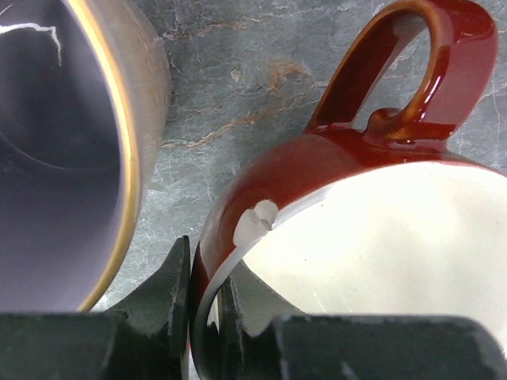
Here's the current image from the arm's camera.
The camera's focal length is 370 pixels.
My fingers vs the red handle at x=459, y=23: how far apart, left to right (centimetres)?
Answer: 5.6 centimetres right.
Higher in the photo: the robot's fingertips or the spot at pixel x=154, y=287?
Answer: The robot's fingertips.
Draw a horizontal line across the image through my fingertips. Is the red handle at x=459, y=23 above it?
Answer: Yes.
